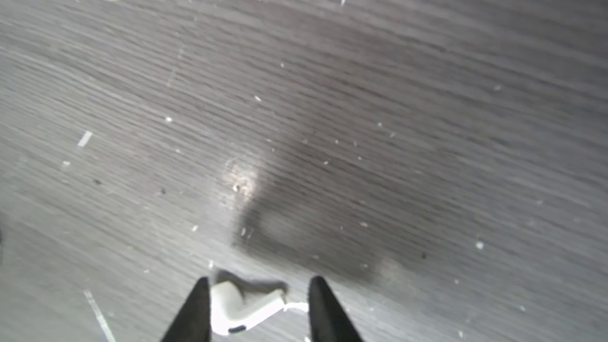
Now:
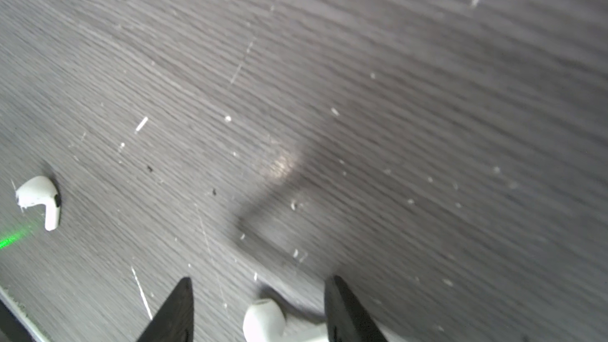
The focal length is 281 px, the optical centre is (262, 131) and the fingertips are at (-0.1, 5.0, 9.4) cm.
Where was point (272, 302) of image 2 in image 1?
[228, 283]
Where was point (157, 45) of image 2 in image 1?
[94, 62]
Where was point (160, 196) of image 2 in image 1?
[111, 208]
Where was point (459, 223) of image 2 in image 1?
[362, 172]
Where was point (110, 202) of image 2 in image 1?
[56, 226]
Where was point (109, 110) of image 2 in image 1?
[48, 130]
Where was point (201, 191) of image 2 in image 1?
[150, 193]
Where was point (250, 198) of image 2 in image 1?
[197, 189]
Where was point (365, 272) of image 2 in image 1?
[301, 233]
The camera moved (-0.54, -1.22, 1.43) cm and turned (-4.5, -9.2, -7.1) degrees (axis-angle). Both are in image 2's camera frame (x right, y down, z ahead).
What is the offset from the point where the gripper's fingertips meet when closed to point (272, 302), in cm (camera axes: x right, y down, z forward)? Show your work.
In image 1: (228, 283)
Lens distortion: small
With the camera's turn undone = (228, 283) rotated by (4.5, 9.2, 7.1) degrees = (257, 252)
Parallax in y = 252 - 302 = -50 px
Pixels from centre = 252 - 131 = 121 px
Depth = (focal length * move down - pixels from centre * move ahead) / parallax = (281 * (-1.22) - 121 * 1.43) / (-50) = (-342.82 - 173.03) / (-50) = -515.85 / (-50) = 10.3 cm
Right of the camera ≈ 0.4 cm
Down from the camera ≈ 5.9 cm
Offset = (right, down, depth) - fingertips = (0.4, 5.9, 10.3) - (-0.1, 5.0, 9.4) = (0.5, 0.9, 0.9) cm
Would the fingertips close on that exact spot? maybe
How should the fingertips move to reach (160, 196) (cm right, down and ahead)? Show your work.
In image 1: (111, 208)
Lens distortion: small
With the camera's turn undone = (111, 208) rotated by (4.5, 9.2, 7.1) degrees = (160, 165)
Parallax in y = 165 - 196 = -31 px
Pixels from centre = 165 - 131 = 34 px
Depth = (focal length * move down - pixels from centre * move ahead) / parallax = (281 * (-1.22) - 34 * 1.43) / (-31) = (-342.82 - 48.62) / (-31) = -391.44 / (-31) = 12.6 cm
Right of the camera = (x - centre x) * depth / focal length = (160 - 262) * 12.6 / 281 = -4.6 cm
Down from the camera = (y - centre y) * depth / focal length = (196 - 131) * 12.6 / 281 = 2.9 cm
Offset = (right, down, depth) - fingertips = (-4.6, 2.9, 12.6) - (-0.1, 5.0, 9.4) = (-4.5, -2.1, 3.2) cm
Would the fingertips close on that exact spot? no
